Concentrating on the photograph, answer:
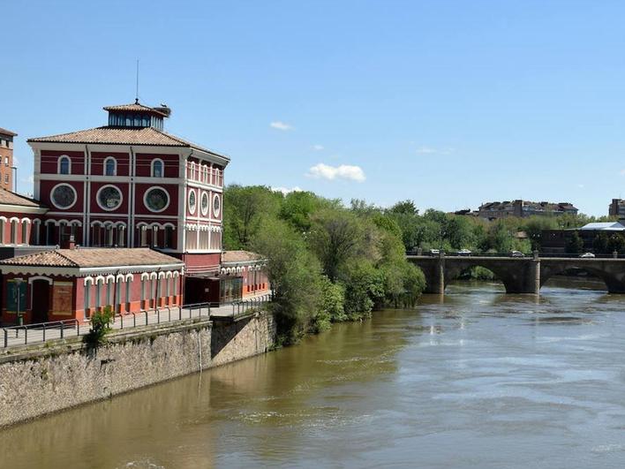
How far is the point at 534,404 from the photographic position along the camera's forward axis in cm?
4046

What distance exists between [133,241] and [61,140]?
7.40 metres

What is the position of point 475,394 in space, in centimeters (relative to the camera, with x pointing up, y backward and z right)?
(-729, -4223, 743)

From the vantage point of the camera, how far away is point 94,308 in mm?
41983

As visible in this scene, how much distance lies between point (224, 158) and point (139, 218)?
355 inches

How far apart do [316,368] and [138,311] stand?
9666 mm

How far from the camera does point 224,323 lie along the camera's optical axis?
47379 mm

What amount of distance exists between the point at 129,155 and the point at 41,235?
720 cm

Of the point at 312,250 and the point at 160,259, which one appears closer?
the point at 160,259

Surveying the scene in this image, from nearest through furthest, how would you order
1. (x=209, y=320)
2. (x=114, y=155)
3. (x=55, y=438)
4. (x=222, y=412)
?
(x=55, y=438) → (x=222, y=412) → (x=209, y=320) → (x=114, y=155)

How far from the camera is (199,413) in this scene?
36973 mm

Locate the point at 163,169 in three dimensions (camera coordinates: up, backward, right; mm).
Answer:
(3880, -55100, -8834)

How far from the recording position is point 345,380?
45.5m

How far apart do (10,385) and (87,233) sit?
25.5 m

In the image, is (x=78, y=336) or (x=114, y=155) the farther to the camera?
(x=114, y=155)

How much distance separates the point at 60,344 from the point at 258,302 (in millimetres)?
22793

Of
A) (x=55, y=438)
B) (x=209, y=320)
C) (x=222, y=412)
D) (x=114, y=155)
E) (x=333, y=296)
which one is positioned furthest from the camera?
(x=333, y=296)

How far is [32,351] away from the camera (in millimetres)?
32388

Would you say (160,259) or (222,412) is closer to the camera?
(222,412)

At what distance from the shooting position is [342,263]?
2871 inches

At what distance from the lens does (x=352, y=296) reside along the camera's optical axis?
72728 mm

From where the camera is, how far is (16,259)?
41.0 m

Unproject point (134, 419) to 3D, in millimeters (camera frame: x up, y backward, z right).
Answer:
(-7016, -35115, -6731)
